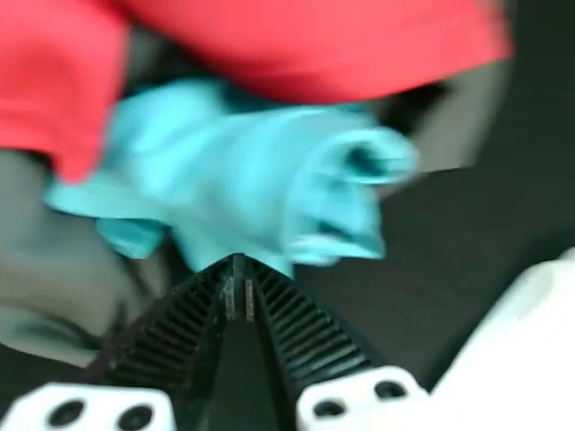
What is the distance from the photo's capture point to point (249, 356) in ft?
0.67

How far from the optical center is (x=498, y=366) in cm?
18.8

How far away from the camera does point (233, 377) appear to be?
208 mm

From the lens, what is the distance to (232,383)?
8.19 inches

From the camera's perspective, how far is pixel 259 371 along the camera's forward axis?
0.668 ft

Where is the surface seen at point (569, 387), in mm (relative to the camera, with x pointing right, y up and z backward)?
(128, -78, -183)

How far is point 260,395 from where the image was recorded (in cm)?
20.5

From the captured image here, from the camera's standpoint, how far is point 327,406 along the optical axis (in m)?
0.07

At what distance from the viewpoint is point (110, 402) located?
0.229ft
